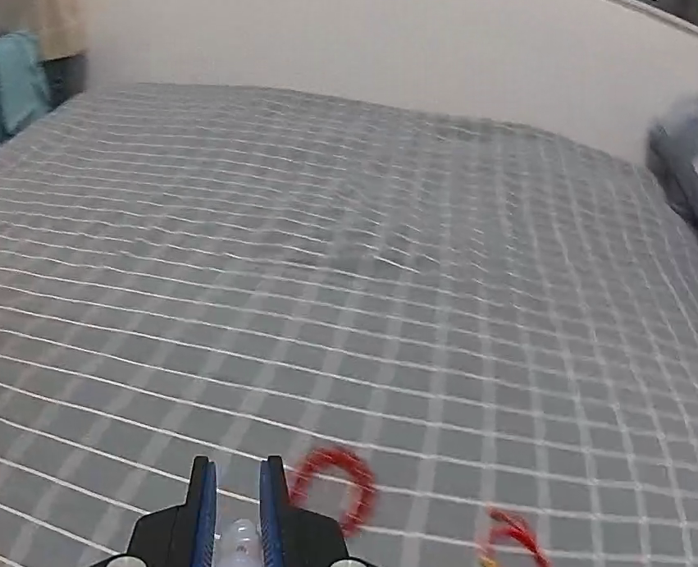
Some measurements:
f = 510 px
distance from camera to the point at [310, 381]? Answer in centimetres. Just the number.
43.7
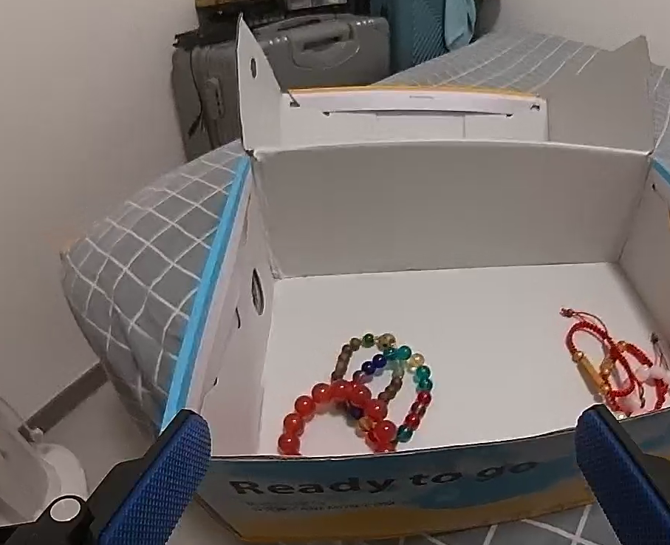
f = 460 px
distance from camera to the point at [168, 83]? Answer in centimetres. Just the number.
88.8
